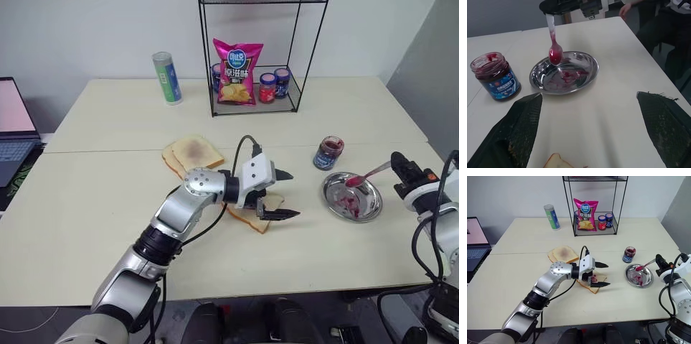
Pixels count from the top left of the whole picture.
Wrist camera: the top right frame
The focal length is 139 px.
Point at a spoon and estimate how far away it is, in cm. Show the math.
Position in the image: (555, 55)
Edges: (553, 15), (556, 65)
Apparent span = √((556 − 553)² + (65 − 15)²) = 50 px
Real span ≈ 8.9 cm
Distance = focal length × real span ÷ apparent span = 139 × 8.9 ÷ 50 = 24.7 cm
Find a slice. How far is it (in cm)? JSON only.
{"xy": [558, 161], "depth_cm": 16.0}
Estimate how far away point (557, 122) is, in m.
0.216
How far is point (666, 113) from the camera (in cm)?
6.9
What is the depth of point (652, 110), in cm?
8.2
